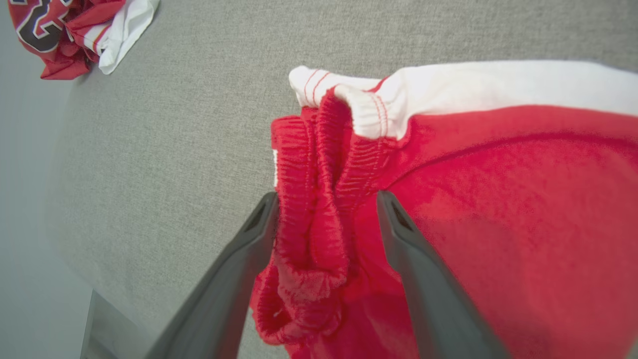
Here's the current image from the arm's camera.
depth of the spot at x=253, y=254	78 mm.
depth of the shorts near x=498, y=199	108 mm.
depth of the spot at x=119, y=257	242 mm.
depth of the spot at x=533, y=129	101 mm.
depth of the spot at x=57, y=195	317 mm.
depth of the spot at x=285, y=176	107 mm.
